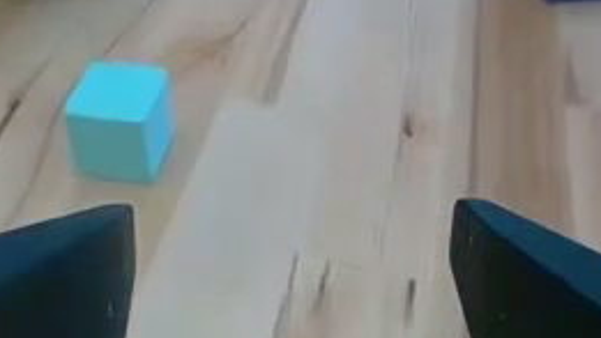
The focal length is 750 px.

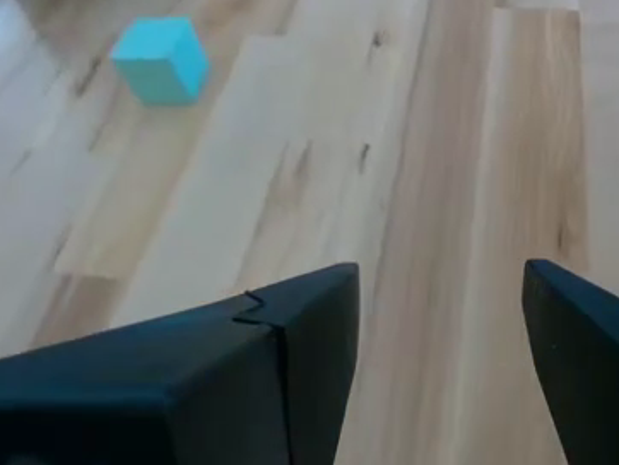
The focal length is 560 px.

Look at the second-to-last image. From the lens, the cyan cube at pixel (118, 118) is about 25 centimeters away.
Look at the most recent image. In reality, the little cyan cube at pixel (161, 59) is 4 centimeters wide.
